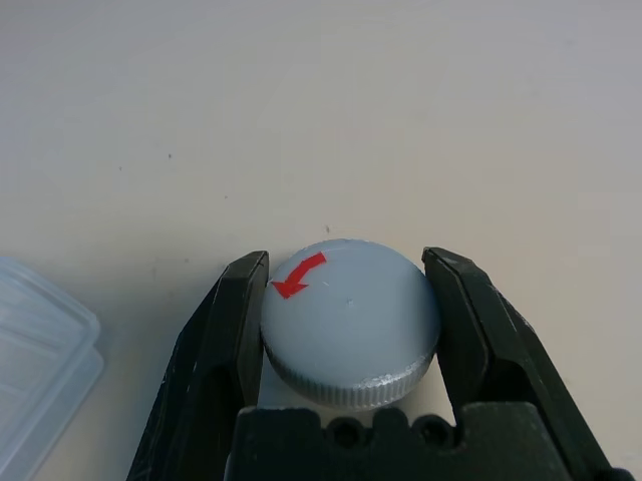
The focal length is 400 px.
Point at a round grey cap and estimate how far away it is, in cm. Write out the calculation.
Pixel: (351, 318)
Opposite edges: (263, 307), (436, 341)
Span in pixels = √((436 - 263)² + (341 - 307)²) = 176 px
True span ≈ 4.8 cm
Distance from the camera = focal length · true span / span in pixels = 400 · 4.8 / 176 = 10.9 cm
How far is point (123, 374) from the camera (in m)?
0.133
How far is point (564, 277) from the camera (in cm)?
14.0
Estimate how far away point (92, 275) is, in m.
0.150
